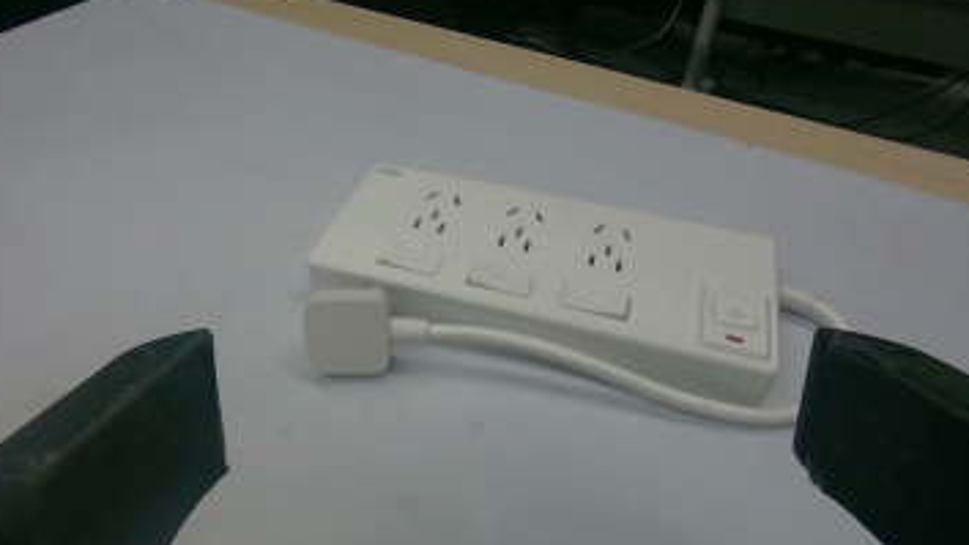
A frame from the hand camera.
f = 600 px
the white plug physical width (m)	0.036
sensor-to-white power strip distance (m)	0.275
